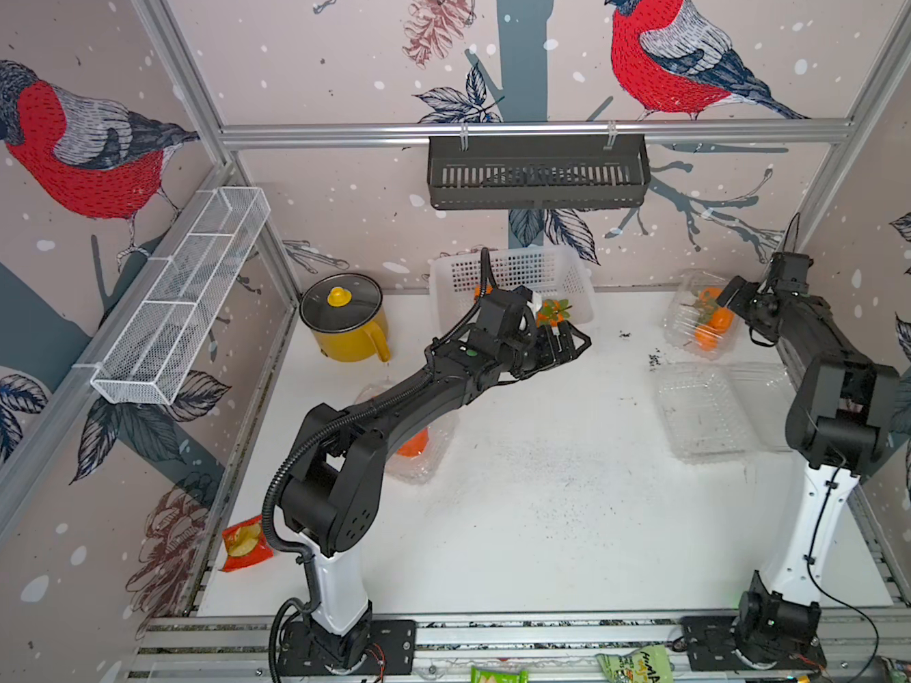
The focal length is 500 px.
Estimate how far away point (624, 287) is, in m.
1.274
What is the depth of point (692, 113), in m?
0.950
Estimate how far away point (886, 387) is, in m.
0.594
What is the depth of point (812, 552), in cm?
63.2
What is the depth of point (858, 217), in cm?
98.0
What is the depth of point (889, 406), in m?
0.594
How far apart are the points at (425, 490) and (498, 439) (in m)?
0.168
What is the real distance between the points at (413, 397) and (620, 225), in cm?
76.0
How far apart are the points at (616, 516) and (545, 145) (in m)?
0.696
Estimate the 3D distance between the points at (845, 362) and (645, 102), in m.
0.589
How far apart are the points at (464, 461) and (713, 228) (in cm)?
76.8
